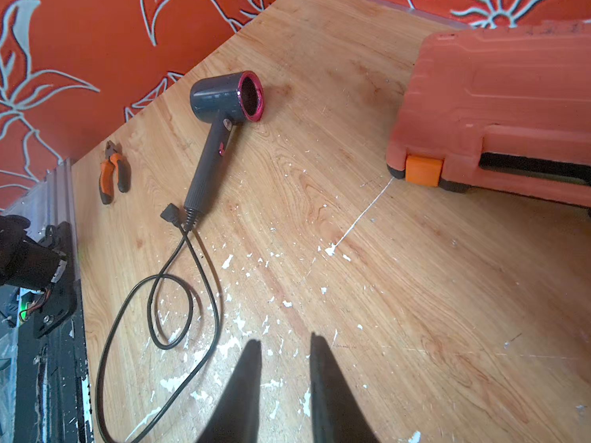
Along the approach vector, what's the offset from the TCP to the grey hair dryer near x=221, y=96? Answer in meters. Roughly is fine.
Approx. 0.39 meters.
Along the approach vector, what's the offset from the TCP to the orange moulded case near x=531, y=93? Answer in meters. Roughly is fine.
Approx. 0.22 meters.
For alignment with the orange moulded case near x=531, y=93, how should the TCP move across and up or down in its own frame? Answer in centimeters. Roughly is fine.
Right by 24 centimeters, up by 6 centimeters.
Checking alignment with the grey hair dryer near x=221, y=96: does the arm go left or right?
Left.
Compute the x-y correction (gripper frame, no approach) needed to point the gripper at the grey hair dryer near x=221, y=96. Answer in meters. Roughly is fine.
Left by 0.11 meters, up by 0.04 meters.
